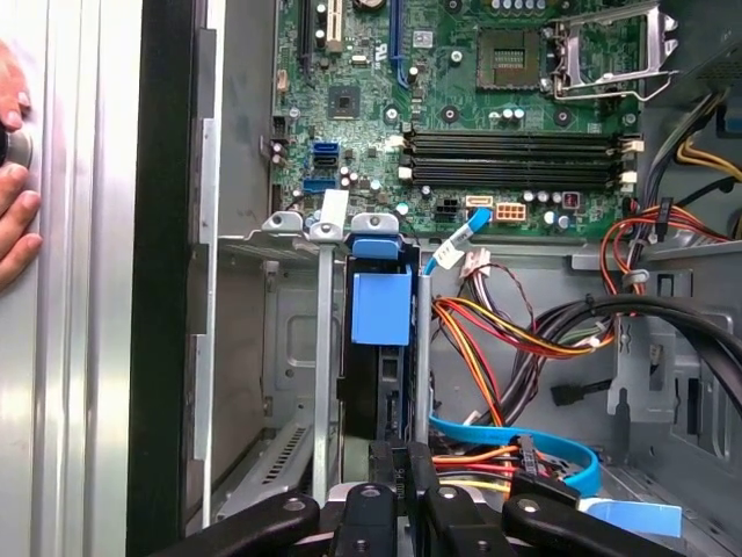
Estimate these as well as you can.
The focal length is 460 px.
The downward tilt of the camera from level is 86 deg.
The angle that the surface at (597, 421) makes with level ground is 2 deg.
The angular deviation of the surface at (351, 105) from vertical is 86 deg.
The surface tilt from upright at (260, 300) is 1 deg.
